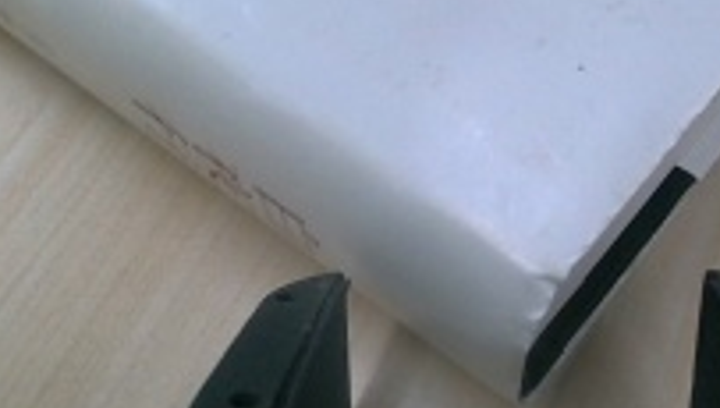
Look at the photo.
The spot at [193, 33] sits 0.103 m from the camera.
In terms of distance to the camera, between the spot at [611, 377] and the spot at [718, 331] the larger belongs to the spot at [611, 377].
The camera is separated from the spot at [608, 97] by 0.089 m.
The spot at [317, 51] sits 0.098 m from the camera.
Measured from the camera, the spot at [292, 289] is 0.092 m away.
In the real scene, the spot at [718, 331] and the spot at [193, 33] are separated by 0.074 m, point to point.
